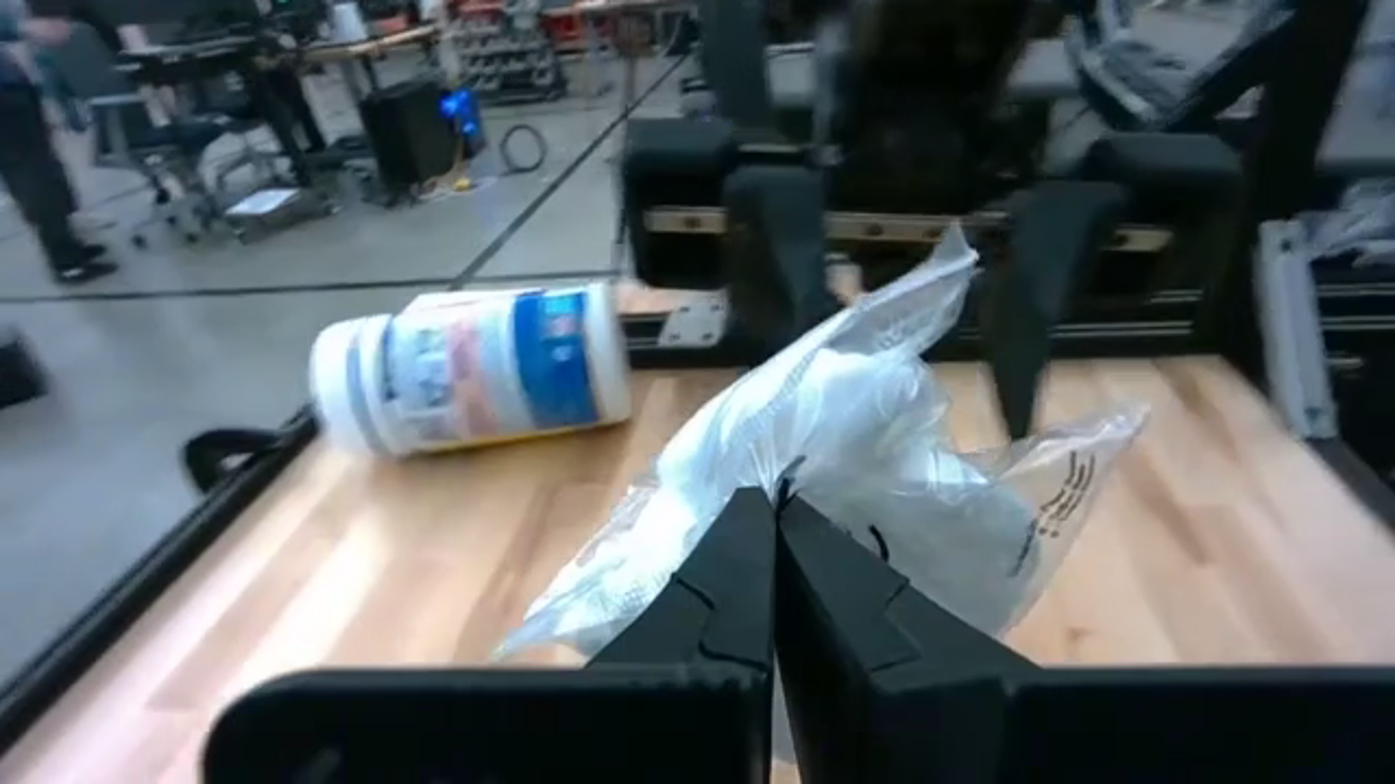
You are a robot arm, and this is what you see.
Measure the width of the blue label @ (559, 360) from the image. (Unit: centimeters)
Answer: It's about 4.8 cm across.
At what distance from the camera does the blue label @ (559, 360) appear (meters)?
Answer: Looks like 0.486 m.
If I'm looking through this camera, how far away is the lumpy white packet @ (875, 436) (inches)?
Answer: Its depth is about 4.3 in.
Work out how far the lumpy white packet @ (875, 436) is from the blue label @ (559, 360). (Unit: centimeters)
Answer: Somewhere around 39.7 cm.
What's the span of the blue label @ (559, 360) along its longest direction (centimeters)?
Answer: Looks like 9.4 cm.
